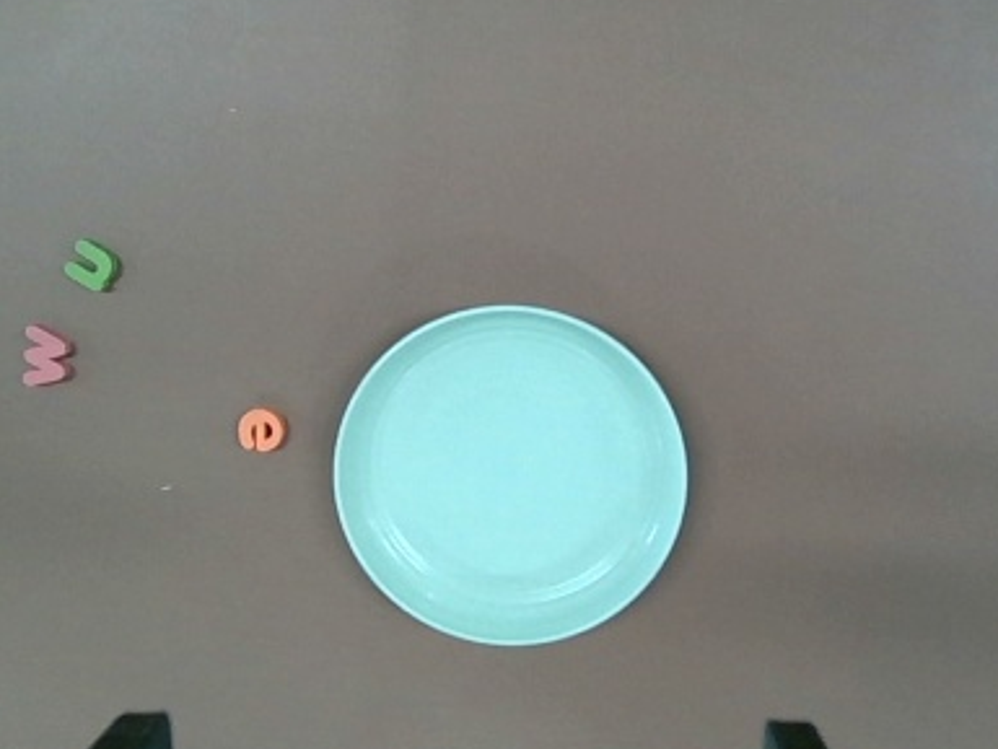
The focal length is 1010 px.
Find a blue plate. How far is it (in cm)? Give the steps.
Location: (511, 452)
Opposite edges: (335, 475), (685, 475)
Size in pixels = 685 − 335 = 350 px
Real size ≈ 19.8 cm
Distance = focal length × real size ÷ size in pixels = 1010 × 19.8 ÷ 350 = 57.1 cm
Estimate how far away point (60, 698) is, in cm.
62.3
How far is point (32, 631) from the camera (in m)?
0.61
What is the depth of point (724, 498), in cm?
58.7
